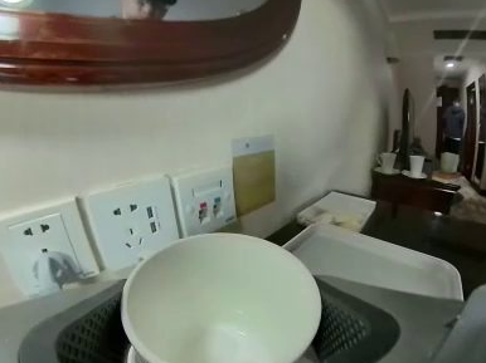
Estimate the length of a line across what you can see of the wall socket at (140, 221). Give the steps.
Actual span: about 9.0 cm
Opposite edges: (93, 235), (174, 211)
Span in pixels = sqrt((174 - 93)^2 + (235 - 211)^2) = 84 px
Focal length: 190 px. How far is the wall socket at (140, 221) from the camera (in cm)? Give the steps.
Distance = focal length * actual span / span in pixels = 190 * 9.0 / 84 = 20.4 cm
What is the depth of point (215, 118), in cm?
24.4
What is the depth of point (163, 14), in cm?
16.4
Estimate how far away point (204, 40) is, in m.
0.19
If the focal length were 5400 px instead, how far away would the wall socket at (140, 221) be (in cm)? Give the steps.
Distance = focal length * actual span / span in pixels = 5400 * 9.0 / 84 = 578.6 cm
